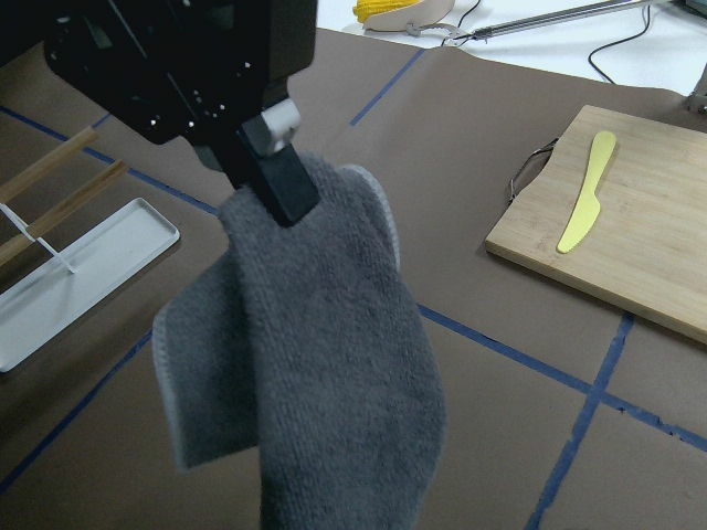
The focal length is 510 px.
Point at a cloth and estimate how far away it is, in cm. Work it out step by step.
Location: (293, 352)
Edges: (161, 388), (422, 326)
Size in the image = √((422 - 161)² + (388 - 326)²) = 268 px
True size ≈ 11.8 cm
Depth = focal length × true size / size in the image = 510 × 11.8 / 268 = 22.5 cm
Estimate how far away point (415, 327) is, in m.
0.234
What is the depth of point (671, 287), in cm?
44.0
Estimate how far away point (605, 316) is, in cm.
45.3
